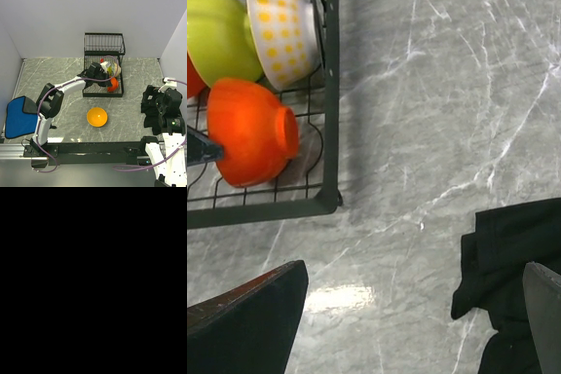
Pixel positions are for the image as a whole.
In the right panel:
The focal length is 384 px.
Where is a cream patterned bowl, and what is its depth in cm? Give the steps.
Pixel: (283, 30)
Edges: (254, 42), (317, 34)
Apparent size = √((317 - 254)² + (42 - 34)²) = 64 px
True size ≈ 6.6 cm
Distance = focal length × true size / apparent size = 384 × 6.6 / 64 = 39.6 cm
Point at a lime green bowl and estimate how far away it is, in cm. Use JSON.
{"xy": [222, 35], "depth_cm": 39.7}
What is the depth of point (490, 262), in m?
0.366
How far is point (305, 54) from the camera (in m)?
0.411
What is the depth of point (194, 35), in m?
0.388
